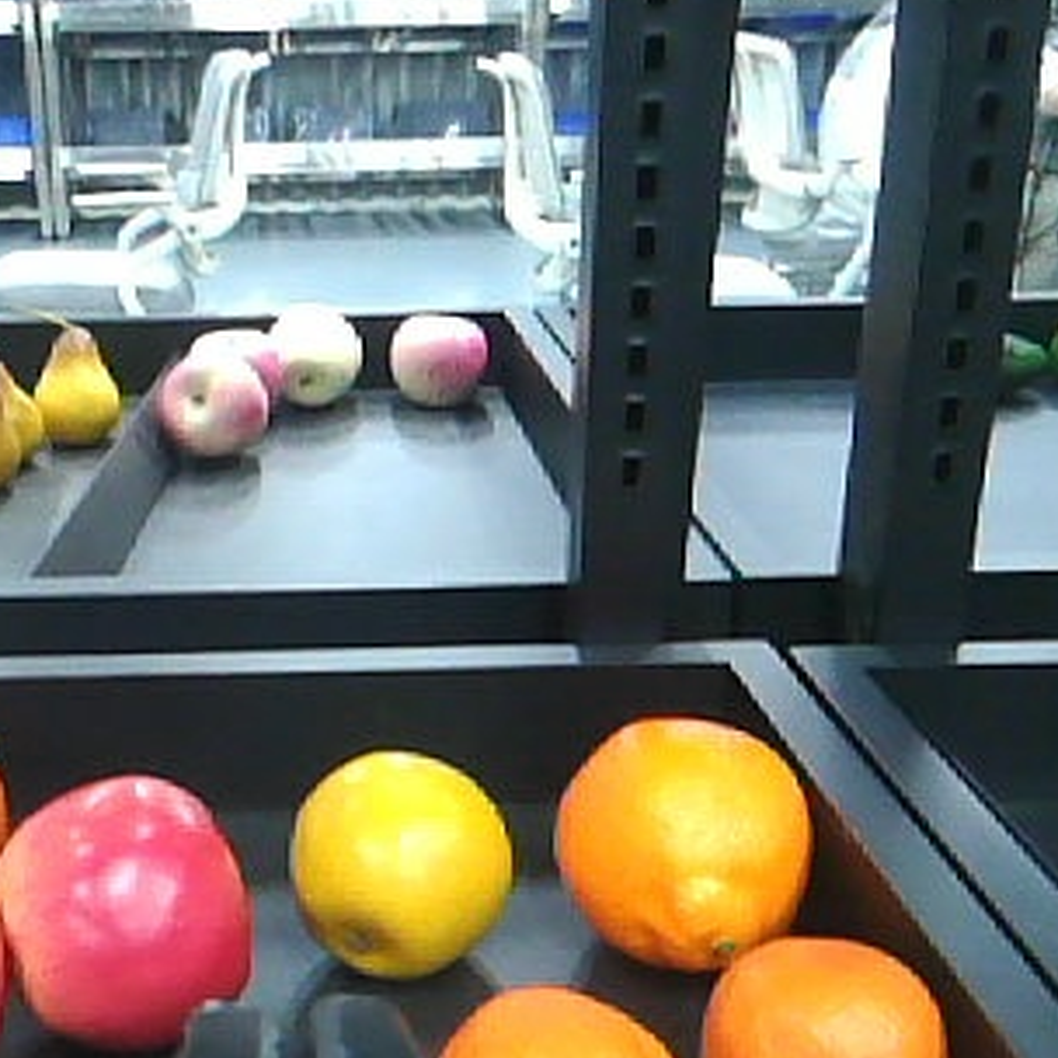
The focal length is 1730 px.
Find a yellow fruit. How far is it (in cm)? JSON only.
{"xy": [401, 864], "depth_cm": 61.9}
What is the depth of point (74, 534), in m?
1.050
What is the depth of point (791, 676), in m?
0.749
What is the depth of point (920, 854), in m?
0.596
